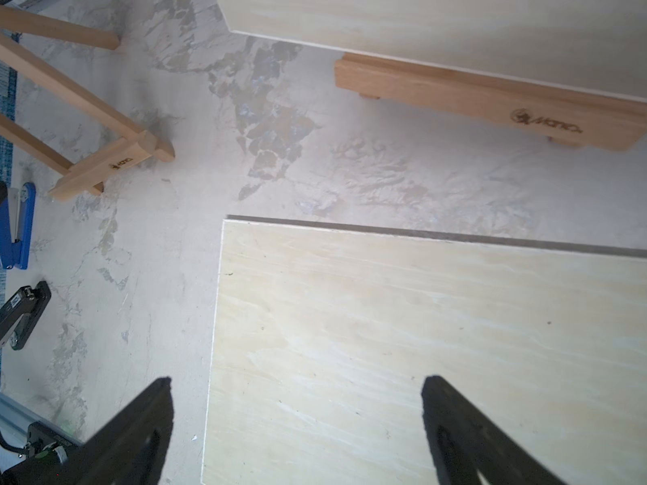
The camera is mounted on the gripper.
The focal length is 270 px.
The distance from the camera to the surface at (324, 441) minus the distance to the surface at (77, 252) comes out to -14.2 cm.
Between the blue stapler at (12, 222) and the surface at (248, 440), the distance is 56.1 cm.
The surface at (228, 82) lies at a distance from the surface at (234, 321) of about 27.0 cm.
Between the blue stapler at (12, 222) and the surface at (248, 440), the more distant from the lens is the blue stapler at (12, 222).
